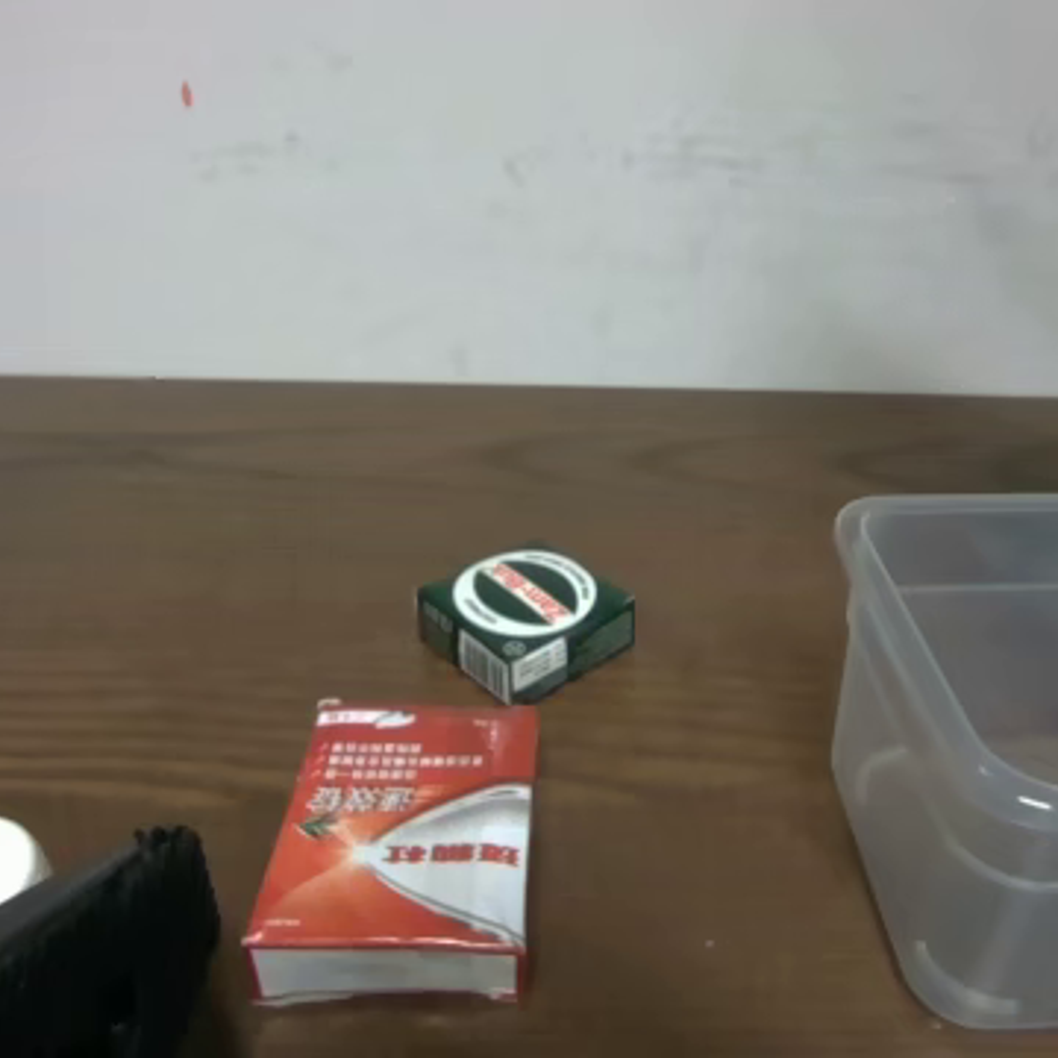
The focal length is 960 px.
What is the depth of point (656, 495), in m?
0.502
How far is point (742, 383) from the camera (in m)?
0.624
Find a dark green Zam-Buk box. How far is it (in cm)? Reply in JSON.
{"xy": [527, 618], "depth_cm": 36.3}
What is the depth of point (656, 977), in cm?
26.8
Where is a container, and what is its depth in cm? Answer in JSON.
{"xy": [1030, 598], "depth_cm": 33.1}
